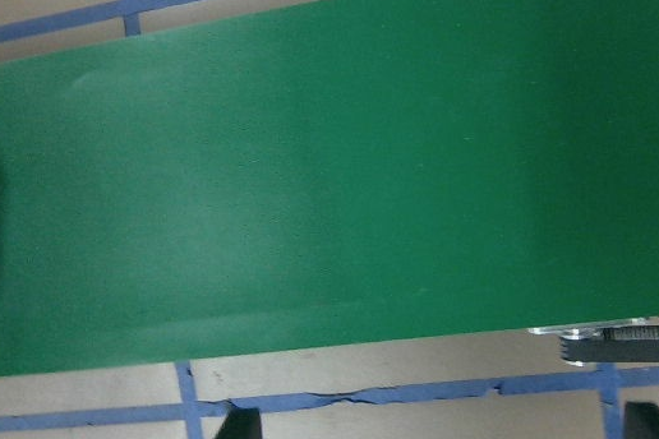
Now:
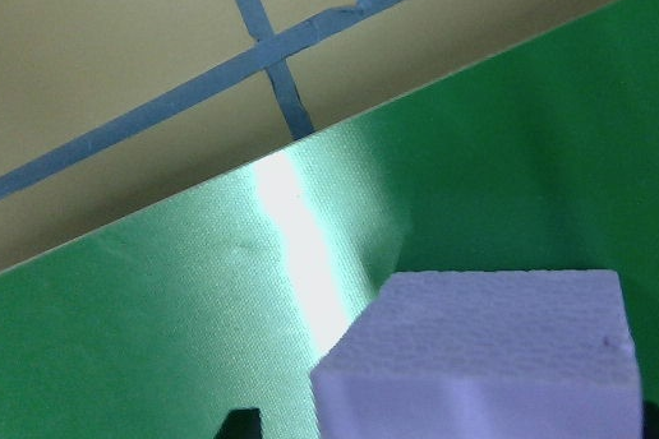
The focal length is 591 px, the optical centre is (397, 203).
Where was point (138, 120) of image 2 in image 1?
[24, 29]
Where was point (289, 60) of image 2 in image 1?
[140, 15]
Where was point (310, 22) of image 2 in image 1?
out of view
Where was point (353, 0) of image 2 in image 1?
out of view
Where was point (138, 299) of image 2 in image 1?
out of view
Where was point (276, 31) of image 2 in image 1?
out of view
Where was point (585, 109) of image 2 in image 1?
[264, 61]
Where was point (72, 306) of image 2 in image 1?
out of view
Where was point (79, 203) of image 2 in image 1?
out of view
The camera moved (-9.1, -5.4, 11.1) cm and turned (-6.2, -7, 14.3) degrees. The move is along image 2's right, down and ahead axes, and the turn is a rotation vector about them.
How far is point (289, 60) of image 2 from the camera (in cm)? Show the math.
Same point in image 1: (140, 15)
Lens distortion: small
Corrected for the turn = (140, 15) rotated by (6.2, 7, -14.3) degrees = (169, 14)
Parallax in x = 169 − 289 = -120 px
Pixels from centre = 169 − 397 = -228 px
Depth = (focal length × move right − pixels from centre × move ahead) / parallax = (591 × (-9.1) − (-228) × 11.1) / (-120) = (-5378.1 − (-2530.8)) / (-120) = -2847.3 / (-120) = 23.7 cm
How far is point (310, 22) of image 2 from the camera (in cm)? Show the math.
Same point in image 1: out of view, so can't triangulate
Estimated depth ≈ 23.0 cm
